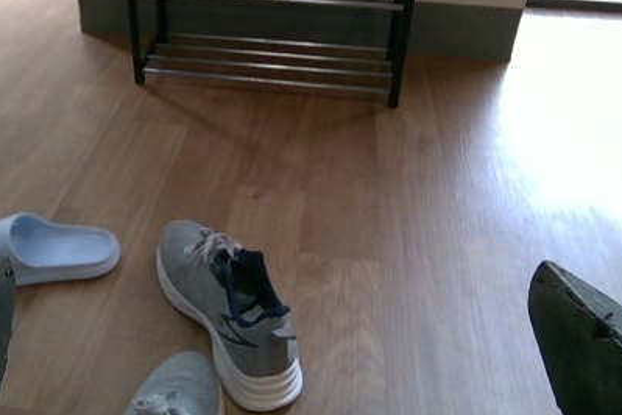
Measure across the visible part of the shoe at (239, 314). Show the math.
Actual size ~ 24.5 cm
Endpoints: (178, 220), (294, 399)
Apparent size = sqrt((294 - 178)**2 + (399 - 220)**2) = 213 px
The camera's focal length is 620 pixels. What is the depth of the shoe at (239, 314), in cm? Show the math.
Depth = focal length * actual size / apparent size = 620 * 24.5 / 213 = 71.3 cm
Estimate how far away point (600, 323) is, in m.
0.082
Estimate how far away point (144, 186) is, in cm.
95.2
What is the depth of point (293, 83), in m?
1.216
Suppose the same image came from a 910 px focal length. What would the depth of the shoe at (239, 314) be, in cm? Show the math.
Depth = focal length * actual size / apparent size = 910 * 24.5 / 213 = 104.7 cm
